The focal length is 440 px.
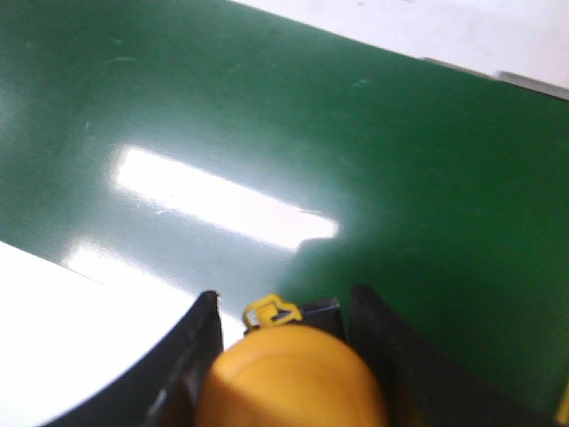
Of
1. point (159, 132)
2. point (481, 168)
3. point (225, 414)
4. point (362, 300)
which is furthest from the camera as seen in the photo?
point (159, 132)

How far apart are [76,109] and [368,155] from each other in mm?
146

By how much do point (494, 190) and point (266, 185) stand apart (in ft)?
0.329

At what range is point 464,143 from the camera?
19.4 centimetres

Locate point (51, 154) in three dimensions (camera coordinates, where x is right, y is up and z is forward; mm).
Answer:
(-115, 25, 221)

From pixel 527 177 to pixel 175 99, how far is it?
0.165 m

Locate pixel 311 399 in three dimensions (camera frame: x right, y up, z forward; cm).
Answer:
(0.5, -3.6, 8.0)

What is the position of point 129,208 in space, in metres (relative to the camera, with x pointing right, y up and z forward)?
(-0.074, -0.003, 0.213)

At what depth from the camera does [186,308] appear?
8.06 inches

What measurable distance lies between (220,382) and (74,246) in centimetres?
15.8

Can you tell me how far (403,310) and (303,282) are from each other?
0.147ft

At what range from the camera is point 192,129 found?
0.698 ft

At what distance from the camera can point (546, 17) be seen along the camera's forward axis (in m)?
0.259

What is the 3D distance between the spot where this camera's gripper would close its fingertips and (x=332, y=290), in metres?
0.083

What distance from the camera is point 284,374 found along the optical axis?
0.084 m

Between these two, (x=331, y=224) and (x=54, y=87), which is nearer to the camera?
(x=331, y=224)

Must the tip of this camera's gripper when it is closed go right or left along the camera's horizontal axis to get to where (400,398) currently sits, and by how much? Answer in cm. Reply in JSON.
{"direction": "right", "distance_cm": 1.7}

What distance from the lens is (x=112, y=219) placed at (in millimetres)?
214

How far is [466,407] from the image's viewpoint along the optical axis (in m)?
0.064

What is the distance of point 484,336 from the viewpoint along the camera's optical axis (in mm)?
186

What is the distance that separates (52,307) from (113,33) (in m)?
0.178

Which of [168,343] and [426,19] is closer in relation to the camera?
[168,343]

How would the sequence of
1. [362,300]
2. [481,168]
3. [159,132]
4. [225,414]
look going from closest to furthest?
1. [225,414]
2. [362,300]
3. [481,168]
4. [159,132]

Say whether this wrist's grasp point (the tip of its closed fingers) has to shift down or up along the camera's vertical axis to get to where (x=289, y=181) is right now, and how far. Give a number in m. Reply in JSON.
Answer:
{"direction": "up", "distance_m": 0.042}

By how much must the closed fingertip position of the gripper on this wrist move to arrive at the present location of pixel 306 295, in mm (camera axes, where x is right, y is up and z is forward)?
(8, -10, 81)

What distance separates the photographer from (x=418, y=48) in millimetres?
265

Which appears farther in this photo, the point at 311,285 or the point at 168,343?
the point at 311,285
